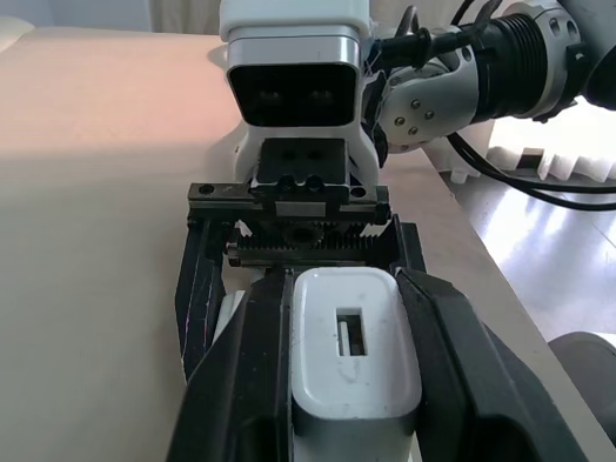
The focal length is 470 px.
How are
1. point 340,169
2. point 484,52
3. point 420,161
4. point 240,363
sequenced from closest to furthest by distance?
1. point 240,363
2. point 340,169
3. point 484,52
4. point 420,161

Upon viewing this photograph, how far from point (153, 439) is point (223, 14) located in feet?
0.456

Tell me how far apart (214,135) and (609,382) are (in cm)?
33.1

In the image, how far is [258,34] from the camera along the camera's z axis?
143 millimetres

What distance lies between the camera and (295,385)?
74 millimetres

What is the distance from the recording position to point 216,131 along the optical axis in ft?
1.173

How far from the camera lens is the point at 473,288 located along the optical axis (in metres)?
0.229

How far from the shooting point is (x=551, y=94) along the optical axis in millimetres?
266

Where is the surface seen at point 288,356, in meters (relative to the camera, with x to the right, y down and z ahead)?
(-0.003, 0.019, 0.070)

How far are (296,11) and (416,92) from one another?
12.6 cm

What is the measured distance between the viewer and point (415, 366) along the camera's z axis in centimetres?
7.6

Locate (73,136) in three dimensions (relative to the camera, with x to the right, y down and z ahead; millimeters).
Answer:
(-168, -68, 330)

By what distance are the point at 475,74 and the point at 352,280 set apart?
0.202 m

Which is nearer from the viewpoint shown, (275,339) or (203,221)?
(275,339)

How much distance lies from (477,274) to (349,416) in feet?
0.619

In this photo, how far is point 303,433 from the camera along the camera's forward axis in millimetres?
73

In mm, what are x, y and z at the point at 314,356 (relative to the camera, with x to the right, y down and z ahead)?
(1, 21, 78)

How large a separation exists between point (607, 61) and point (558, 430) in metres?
0.257

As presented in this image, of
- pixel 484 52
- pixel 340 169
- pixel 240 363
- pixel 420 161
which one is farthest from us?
pixel 420 161

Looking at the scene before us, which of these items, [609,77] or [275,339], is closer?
[275,339]

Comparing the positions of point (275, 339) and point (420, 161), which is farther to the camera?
point (420, 161)

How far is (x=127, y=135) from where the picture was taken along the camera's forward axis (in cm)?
33.7

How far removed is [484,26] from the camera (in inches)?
9.95
